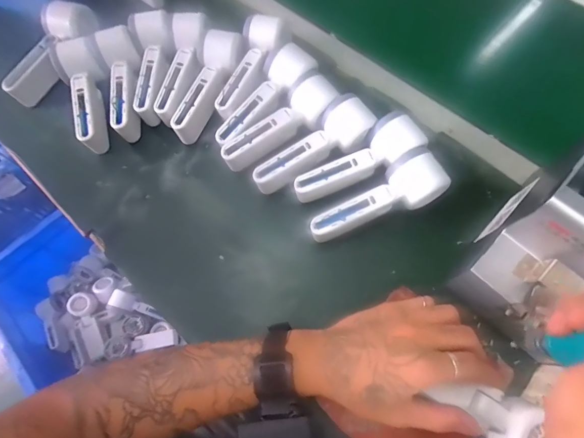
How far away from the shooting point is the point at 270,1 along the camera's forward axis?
587 millimetres

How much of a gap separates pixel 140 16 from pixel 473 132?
1.525ft

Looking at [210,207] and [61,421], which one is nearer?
[61,421]

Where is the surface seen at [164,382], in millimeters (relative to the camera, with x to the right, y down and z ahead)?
(-110, 142, 302)

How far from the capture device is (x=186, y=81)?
44.4 cm

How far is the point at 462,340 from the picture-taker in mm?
284

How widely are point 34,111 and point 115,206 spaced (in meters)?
0.160

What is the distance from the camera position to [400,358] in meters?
0.270

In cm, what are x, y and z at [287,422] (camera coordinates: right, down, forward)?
(-0.3, 17.2, 29.2)

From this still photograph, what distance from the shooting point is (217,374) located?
30.3 centimetres

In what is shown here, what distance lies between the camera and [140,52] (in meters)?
0.461

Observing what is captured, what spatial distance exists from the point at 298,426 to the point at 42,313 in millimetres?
804

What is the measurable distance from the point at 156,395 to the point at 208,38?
1.356 feet

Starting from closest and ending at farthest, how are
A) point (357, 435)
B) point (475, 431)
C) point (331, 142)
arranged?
point (475, 431) < point (357, 435) < point (331, 142)

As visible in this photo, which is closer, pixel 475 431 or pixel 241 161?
pixel 475 431

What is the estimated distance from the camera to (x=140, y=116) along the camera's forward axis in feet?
1.467

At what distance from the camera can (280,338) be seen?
1.034 feet

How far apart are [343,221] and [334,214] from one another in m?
0.013

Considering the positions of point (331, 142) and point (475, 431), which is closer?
point (475, 431)

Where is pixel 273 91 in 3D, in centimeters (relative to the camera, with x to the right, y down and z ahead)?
(-2.2, -16.2, 43.6)

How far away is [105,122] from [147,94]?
6.7cm

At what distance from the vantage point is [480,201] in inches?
16.75

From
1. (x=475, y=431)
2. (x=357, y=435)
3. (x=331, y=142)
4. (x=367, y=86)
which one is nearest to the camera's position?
(x=475, y=431)
